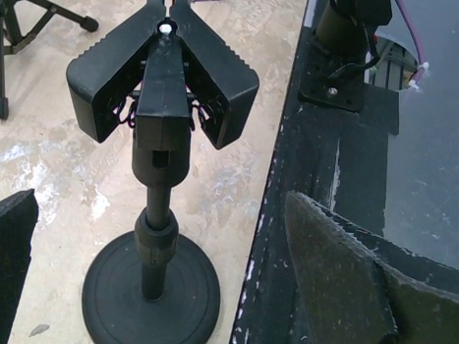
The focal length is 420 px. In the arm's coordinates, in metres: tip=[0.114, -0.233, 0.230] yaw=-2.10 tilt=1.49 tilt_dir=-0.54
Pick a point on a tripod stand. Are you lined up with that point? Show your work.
Tripod stand: pixel (151, 287)
Spot straight below the gripper: (160, 200)
Gap right in the picture ≈ -0.002 m
Gap up in the picture ≈ 0.024 m (as if seen from straight overhead; perspective puts the point's pixel below the landing spot)
Picture right, in the arm's axes = (cos(yaw), sin(yaw)) = (cos(-2.10), sin(-2.10)) = (-0.505, -0.863)
Picture up, in the arm's axes = (-sin(yaw), cos(yaw)) = (0.863, -0.505)
Move = gap right × picture right + gap up × picture up = -0.002 × (-0.505, -0.863) + 0.024 × (0.863, -0.505) = (0.022, -0.010) m
Goal = tip + move = (0.114, -0.233) + (0.022, -0.010) = (0.136, -0.243) m
Length of the move = √(0.022² + (-0.010)²) = 0.024 m
Lined up (within 0.02 m)? 0.024 ≥ 0.02, so no
